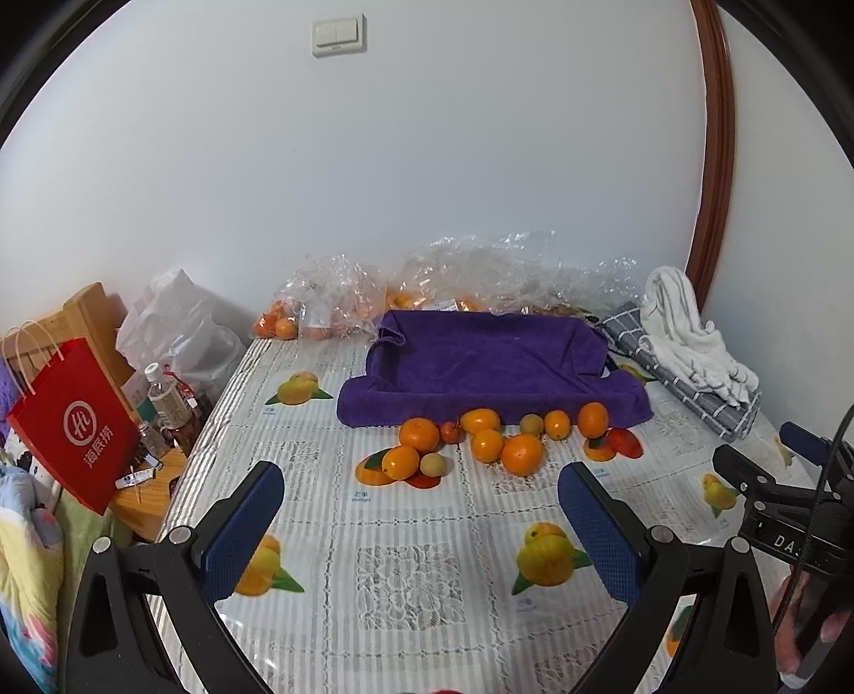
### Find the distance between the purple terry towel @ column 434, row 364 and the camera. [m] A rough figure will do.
Approximately 0.45 meters.

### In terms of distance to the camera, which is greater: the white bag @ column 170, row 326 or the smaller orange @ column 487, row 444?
The white bag is farther.

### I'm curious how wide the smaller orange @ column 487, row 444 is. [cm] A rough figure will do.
Maybe 3 centimeters.

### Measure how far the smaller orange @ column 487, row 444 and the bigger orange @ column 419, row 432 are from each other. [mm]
Best guess: 67 millimeters.

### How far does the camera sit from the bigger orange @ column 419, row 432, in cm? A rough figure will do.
Around 32 centimeters.

